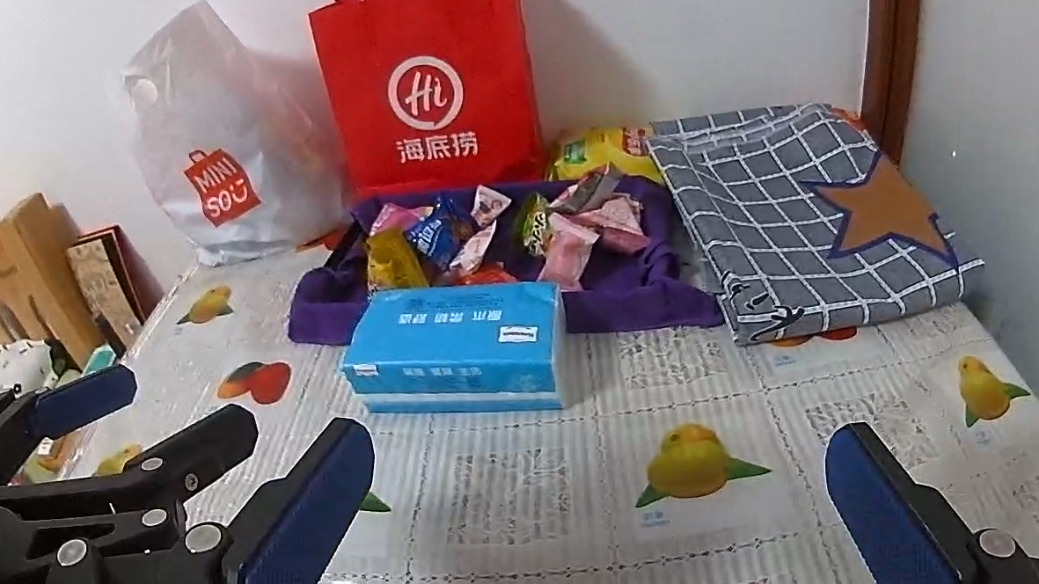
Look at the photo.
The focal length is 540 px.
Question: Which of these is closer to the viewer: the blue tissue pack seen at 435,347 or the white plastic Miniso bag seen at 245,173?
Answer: It looks like the blue tissue pack is nearer.

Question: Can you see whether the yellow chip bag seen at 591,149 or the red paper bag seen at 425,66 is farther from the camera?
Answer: The yellow chip bag is further away.

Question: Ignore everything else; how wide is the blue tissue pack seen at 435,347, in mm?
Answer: My estimate is 92 mm.

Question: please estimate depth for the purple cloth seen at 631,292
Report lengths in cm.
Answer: Roughly 42.6 cm.

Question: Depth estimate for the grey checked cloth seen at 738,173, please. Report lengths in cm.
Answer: I'd estimate 58.4 cm.

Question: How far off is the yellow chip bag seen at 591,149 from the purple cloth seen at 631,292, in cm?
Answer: Roughly 26.1 cm in a straight line.

